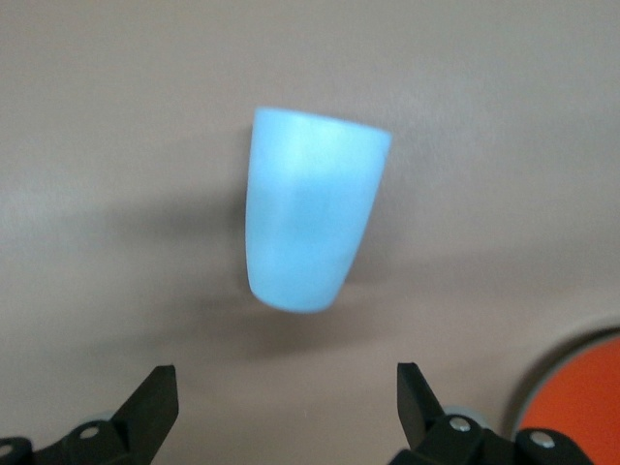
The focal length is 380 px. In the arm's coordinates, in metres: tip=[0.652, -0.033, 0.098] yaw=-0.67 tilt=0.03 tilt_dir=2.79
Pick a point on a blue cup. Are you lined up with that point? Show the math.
Blue cup: pixel (317, 165)
Where the gripper would land: (300, 300)
Gap right in the image ≈ 0.013 m
Gap up in the image ≈ 0.090 m
Image right, in the arm's axes = (cos(yaw), sin(yaw)) = (cos(-0.67), sin(-0.67)) = (0.784, -0.621)
Image up, in the arm's axes = (-sin(yaw), cos(yaw)) = (0.621, 0.784)
Move = gap right × image right + gap up × image up = 0.013 × (0.784, -0.621) + 0.090 × (0.621, 0.784) = (0.066, 0.062) m
New position = tip + move = (0.652, -0.033) + (0.066, 0.062) = (0.718, 0.029) m
Distance to move = √(0.066² + 0.062²) = 0.091 m
Lined up (within 0.02 m)? 0.091 ≥ 0.02, so no
